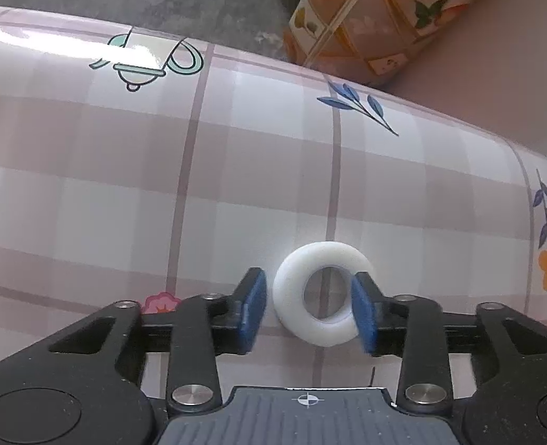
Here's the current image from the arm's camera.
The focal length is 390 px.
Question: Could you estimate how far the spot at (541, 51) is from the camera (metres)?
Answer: Measured from the camera, the spot at (541, 51) is 0.321m away.

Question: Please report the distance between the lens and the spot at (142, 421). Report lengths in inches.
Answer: Relative to the camera, the spot at (142, 421) sits at a depth of 2.2in.

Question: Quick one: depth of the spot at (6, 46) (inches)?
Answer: Measured from the camera, the spot at (6, 46) is 6.3in away.

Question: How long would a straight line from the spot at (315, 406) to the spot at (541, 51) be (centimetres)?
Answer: The 3D distance between the spot at (315, 406) and the spot at (541, 51) comes to 43.5cm.

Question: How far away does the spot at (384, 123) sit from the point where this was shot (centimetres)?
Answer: Looking through the camera, the spot at (384, 123) is about 20.3cm away.

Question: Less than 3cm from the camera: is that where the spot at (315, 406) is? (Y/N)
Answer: N

